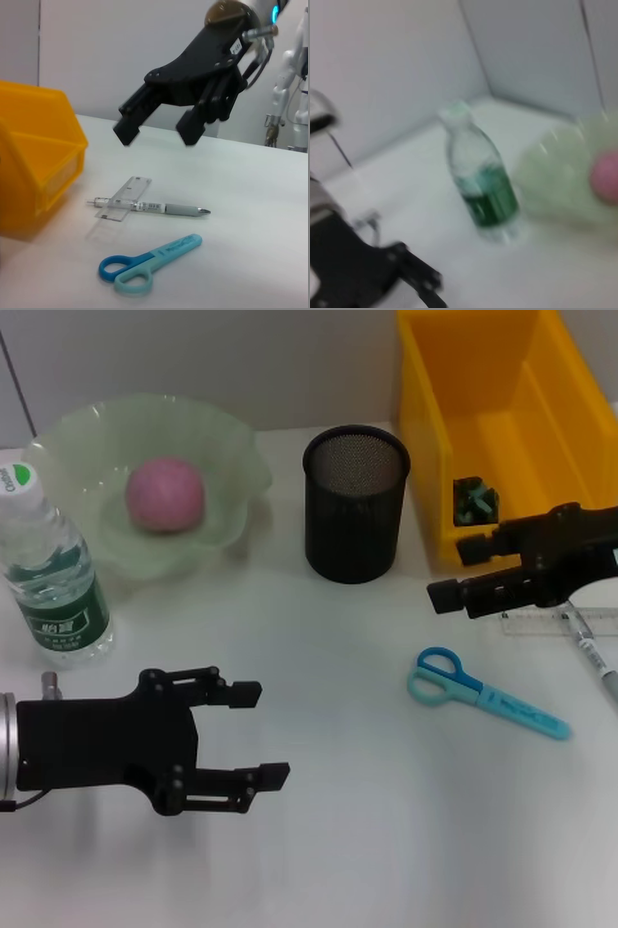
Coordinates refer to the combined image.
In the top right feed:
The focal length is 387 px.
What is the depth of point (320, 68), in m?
0.749
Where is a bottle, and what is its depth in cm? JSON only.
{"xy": [481, 186], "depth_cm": 42.6}
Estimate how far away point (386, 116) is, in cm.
84.6
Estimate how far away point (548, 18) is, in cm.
58.9
